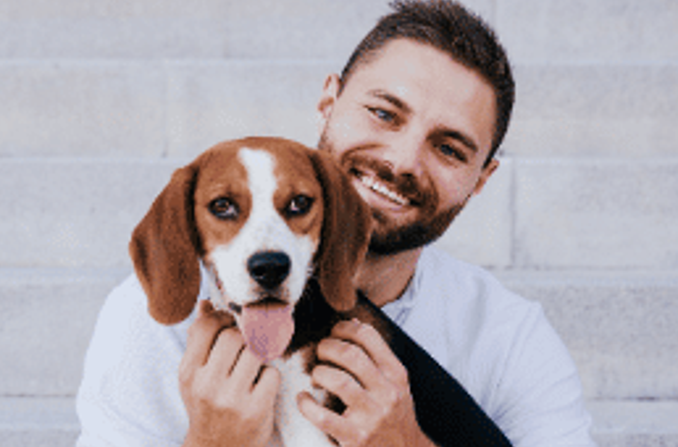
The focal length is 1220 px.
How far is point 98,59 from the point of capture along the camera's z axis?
4169 millimetres

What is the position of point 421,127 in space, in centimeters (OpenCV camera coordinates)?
(14, -16, 207)

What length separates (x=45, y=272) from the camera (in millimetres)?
3304

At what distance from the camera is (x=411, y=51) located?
209 cm

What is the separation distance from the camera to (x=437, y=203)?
2076mm

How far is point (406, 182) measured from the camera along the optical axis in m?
2.04

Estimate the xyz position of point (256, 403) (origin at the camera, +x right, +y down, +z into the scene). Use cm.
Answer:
(-12, 26, 172)

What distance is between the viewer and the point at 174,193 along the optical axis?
1796 millimetres

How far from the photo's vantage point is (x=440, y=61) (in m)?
2.08

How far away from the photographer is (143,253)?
69.9 inches

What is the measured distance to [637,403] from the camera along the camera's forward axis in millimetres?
3038
